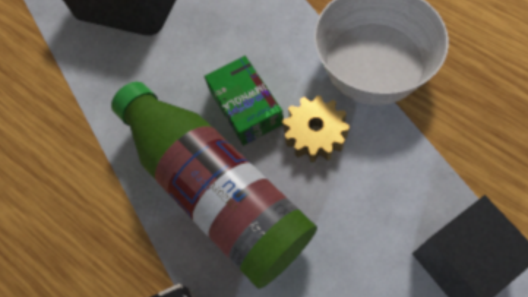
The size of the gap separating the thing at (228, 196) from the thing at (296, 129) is 34 mm.
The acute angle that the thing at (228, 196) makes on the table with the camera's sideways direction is 46 deg.
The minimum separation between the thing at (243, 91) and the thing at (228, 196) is 11 mm.
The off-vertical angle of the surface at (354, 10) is 17 deg.
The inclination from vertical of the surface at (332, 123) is 90 deg.
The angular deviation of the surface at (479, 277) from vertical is 90 deg.
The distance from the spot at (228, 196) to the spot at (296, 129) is 82 mm.
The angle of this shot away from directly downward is 25 deg.
